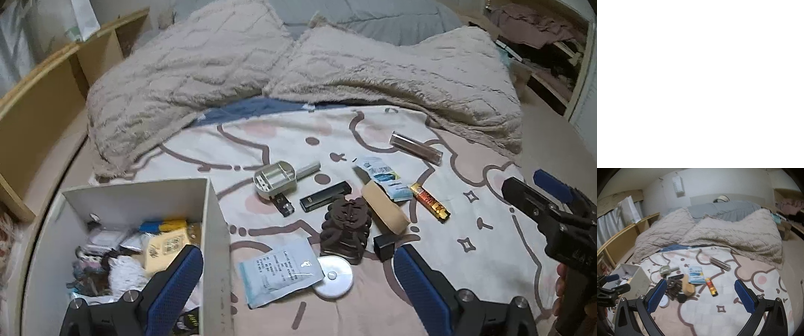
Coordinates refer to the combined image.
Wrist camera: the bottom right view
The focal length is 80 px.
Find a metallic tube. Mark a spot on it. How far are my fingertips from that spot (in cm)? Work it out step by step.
Where the fingertips would meet: at (702, 279), depth ~ 12.9 cm
Metallic tube: at (720, 264), depth ~ 34.2 cm
Ahead = object depth - fingertip depth = 34.2 - 12.9 = 21.3 cm
Right of the fingertips ~ 8.1 cm
Down from the fingertips ~ -0.4 cm
Distance = sqrt(ahead**2 + right**2 + down**2) = sqrt(21.3**2 + 8.1**2 + (-0.4)**2) = 22.8 cm
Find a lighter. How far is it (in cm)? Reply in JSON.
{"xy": [712, 287], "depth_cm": 26.3}
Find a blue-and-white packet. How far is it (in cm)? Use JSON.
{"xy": [696, 274], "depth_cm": 31.2}
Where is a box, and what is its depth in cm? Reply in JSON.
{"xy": [641, 280], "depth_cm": 27.1}
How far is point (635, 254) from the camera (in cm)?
48.4
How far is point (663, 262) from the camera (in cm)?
45.0
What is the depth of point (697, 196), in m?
0.868
